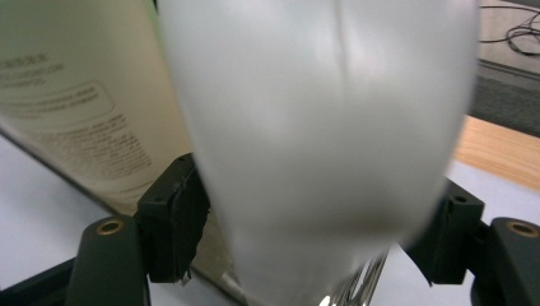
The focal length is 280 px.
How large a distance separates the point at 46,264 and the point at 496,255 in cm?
27.2

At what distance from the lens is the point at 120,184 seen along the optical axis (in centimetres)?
14.5

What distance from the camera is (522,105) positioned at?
118.3 cm

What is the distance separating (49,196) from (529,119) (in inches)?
61.83

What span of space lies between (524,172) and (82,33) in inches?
14.46

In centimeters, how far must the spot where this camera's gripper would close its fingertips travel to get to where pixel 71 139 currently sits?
9.2

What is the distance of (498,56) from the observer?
4.471ft

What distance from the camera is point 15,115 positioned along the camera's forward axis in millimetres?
102

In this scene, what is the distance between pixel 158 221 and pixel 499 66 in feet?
5.72

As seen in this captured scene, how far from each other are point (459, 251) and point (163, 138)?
0.13 metres

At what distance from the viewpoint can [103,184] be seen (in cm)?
14.3

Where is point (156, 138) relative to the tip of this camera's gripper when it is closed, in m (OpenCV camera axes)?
(-0.065, -0.016, 0.024)

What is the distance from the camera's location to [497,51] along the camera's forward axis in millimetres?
1384

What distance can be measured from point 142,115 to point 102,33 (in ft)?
0.13

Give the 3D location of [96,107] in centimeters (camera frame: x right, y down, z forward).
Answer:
(-6.8, -1.8, 10.7)

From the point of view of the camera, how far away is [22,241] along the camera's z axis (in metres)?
0.22

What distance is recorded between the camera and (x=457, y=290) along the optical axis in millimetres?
197

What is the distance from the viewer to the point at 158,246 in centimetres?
7.2

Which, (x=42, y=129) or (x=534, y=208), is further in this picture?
(x=534, y=208)

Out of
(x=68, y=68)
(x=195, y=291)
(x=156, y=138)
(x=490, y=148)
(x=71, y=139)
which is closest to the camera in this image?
(x=68, y=68)

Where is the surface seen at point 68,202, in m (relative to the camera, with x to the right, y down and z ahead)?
(-0.174, 0.042, 0.238)

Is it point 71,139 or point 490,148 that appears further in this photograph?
point 490,148

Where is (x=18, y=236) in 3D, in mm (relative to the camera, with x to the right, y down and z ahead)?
(-202, 67, 222)

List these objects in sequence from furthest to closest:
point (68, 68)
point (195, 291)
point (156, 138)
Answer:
point (195, 291)
point (156, 138)
point (68, 68)

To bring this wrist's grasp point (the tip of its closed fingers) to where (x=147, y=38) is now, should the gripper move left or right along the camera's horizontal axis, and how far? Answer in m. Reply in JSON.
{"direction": "left", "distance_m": 0.047}

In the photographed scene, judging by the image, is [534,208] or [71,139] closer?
[71,139]

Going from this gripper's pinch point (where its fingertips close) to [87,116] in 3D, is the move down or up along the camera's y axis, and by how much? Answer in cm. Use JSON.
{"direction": "up", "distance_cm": 2.3}
